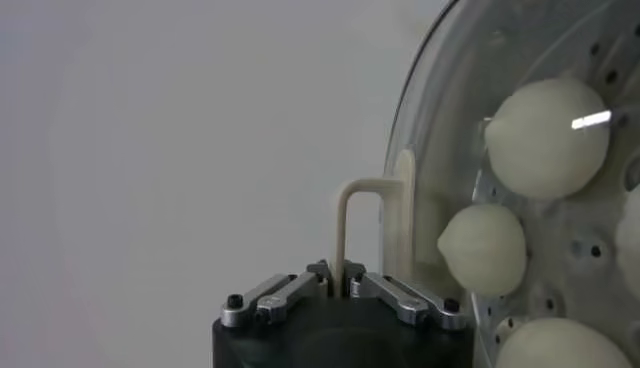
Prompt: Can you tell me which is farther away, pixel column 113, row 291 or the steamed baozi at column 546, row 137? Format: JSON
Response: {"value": "pixel column 113, row 291"}

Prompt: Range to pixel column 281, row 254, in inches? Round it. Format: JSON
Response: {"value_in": 20}

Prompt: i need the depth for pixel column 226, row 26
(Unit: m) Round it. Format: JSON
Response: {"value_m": 0.54}

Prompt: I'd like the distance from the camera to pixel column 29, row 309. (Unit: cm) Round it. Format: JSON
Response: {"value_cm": 49}

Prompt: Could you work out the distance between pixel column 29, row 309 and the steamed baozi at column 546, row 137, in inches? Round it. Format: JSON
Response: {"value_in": 27}

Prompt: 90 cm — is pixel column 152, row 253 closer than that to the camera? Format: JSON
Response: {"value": true}

